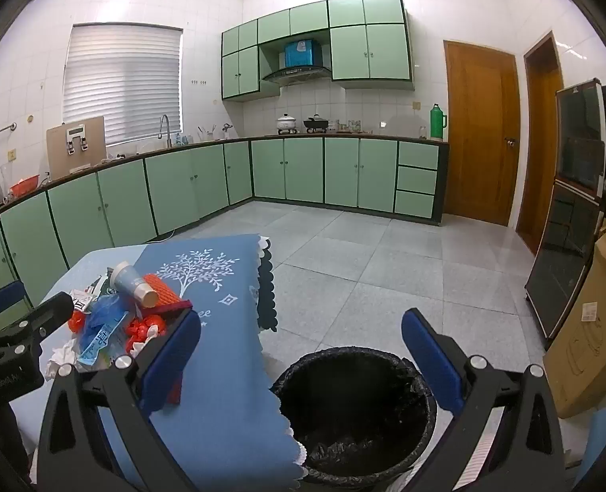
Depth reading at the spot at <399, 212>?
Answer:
2.1 m.
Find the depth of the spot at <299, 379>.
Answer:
0.5 m.
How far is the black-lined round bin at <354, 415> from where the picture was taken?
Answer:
0.5 m.
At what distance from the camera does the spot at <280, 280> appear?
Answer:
1.4 m.
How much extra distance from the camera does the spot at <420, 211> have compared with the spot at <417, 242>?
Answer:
0.3 m.
